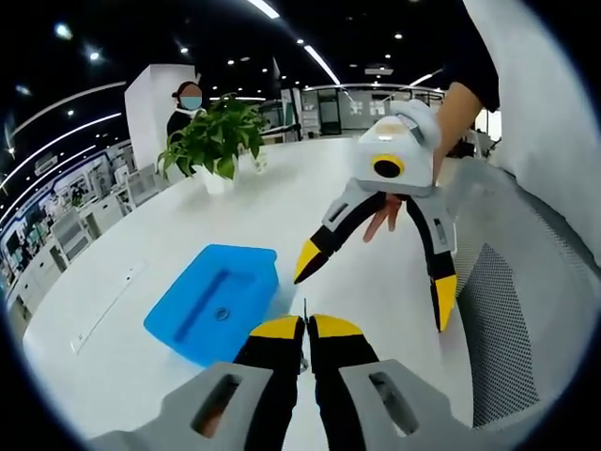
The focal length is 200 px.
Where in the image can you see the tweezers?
(305, 315)

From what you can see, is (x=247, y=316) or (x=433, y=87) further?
(x=433, y=87)

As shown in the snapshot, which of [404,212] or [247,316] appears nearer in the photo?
[247,316]

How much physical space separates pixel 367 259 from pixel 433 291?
0.500 feet

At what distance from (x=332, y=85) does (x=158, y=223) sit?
19.748 ft

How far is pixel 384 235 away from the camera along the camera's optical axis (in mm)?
340

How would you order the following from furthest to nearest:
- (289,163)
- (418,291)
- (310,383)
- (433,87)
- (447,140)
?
(433,87)
(289,163)
(418,291)
(447,140)
(310,383)

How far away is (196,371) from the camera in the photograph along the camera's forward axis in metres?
0.155

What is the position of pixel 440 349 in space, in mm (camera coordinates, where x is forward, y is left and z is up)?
(145, -147, -132)

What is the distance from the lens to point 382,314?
0.675ft

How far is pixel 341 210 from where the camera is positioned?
20.7 cm

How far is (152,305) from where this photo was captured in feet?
0.783

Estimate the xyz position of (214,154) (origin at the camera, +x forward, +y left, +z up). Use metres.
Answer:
(0.539, 0.277, 0.221)

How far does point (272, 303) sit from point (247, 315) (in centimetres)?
5.9

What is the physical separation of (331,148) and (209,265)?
1.073 meters

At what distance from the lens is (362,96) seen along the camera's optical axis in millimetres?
4735

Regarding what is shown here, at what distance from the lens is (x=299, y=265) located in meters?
0.211

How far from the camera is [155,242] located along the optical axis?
418mm
